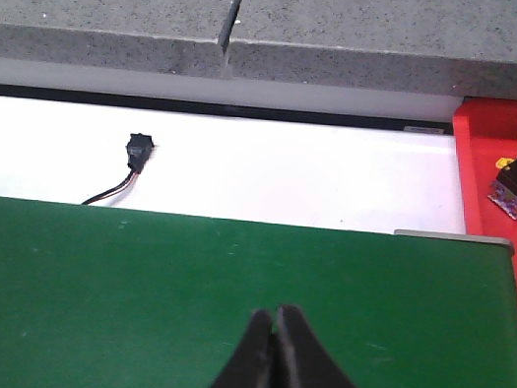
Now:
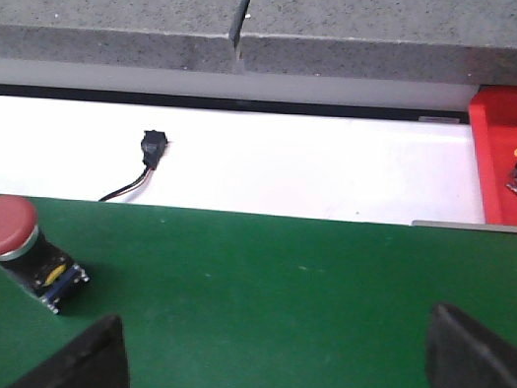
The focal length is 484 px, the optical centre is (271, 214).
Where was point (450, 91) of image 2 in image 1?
[435, 102]
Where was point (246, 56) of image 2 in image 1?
[235, 62]
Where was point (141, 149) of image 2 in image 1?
[126, 152]
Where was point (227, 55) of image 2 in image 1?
[216, 60]
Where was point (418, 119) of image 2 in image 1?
[403, 129]
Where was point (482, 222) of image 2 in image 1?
[463, 232]
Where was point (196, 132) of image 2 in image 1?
[183, 136]
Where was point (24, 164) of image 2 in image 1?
[7, 164]
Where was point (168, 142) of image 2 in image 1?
[155, 146]
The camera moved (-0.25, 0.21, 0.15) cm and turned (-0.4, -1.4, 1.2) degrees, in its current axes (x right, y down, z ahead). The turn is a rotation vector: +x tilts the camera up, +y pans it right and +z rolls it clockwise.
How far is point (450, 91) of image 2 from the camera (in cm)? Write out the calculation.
In image 1: (435, 102)
Lens distortion: small
With the camera's turn undone = (435, 102) rotated by (0.4, 1.4, -1.2) degrees = (446, 94)
Parallax in x = 446 − 450 = -4 px, too small to triangulate
Depth ≈ 44.9 cm
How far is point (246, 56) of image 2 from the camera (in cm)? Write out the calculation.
In image 1: (235, 62)
Lens distortion: small
With the camera's turn undone = (235, 62) rotated by (0.4, 1.4, -1.2) degrees = (244, 59)
Parallax in y = 59 − 56 = 3 px, too small to triangulate
Depth ≈ 43.1 cm
